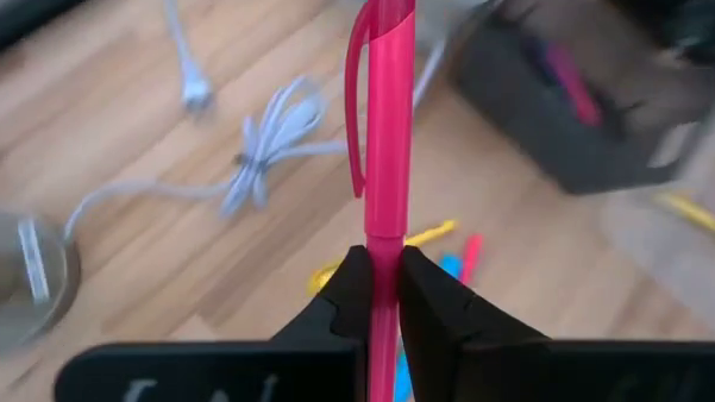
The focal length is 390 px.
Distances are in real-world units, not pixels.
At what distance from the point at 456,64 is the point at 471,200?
0.13 meters

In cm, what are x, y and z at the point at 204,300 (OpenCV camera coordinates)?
(-11.5, 7.4, 28.5)

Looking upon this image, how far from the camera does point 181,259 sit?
0.29m

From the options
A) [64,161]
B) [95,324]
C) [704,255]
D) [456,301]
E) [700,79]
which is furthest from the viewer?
[704,255]

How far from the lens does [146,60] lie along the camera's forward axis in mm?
320

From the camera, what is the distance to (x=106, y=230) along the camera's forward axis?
0.28 metres

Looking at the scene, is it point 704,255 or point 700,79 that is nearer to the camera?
point 700,79

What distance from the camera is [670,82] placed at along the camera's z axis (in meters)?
0.36

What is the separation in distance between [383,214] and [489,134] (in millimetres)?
301

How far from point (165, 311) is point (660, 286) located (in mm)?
435

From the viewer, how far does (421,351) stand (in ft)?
0.26

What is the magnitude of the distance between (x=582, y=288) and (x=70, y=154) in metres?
0.44

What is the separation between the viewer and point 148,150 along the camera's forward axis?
30.3 centimetres

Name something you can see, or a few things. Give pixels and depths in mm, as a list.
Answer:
- sharp pink marker (387, 138): 95 mm

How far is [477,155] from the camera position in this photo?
1.181 feet

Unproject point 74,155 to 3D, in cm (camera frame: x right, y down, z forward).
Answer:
(-21.9, -3.5, 29.1)

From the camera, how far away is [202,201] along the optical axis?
0.991 ft

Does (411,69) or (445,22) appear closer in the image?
(411,69)
